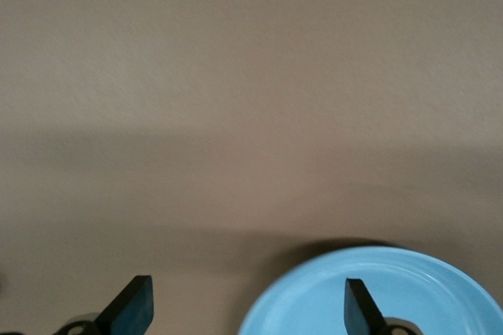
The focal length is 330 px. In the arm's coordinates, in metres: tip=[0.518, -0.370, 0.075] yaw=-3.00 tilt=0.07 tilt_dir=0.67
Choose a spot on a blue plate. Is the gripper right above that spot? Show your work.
Blue plate: pixel (292, 330)
Going straight down, the gripper lands at: (262, 239)
Error right in the picture ≈ 0.022 m
Error up in the picture ≈ -0.070 m
Picture right, in the arm's axes = (cos(yaw), sin(yaw)) = (cos(-3.00), sin(-3.00)) = (-0.990, -0.141)
Picture up, in the arm's axes = (-sin(yaw), cos(yaw)) = (0.141, -0.990)
Move = error right * picture right + error up * picture up = 0.022 * (-0.990, -0.141) + (-0.070) * (0.141, -0.990) = (-0.032, 0.066) m
Target = tip + move = (0.518, -0.370) + (-0.032, 0.066) = (0.486, -0.304) m
Length of the move = sqrt((-0.032)^2 + 0.066^2) = 0.073 m
Lined up (within 0.02 m)? 0.073 >= 0.02, so no
